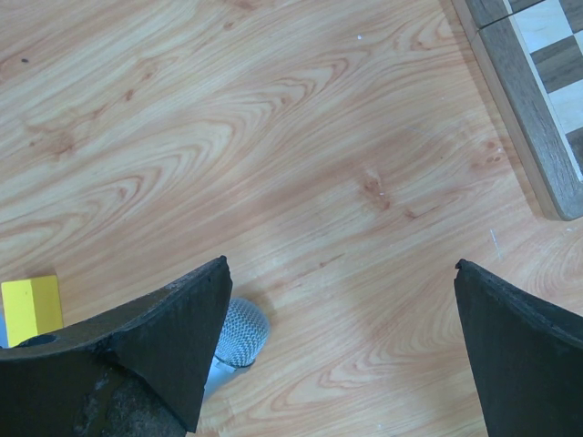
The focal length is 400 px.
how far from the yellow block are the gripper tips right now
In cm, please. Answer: ~28.3 centimetres
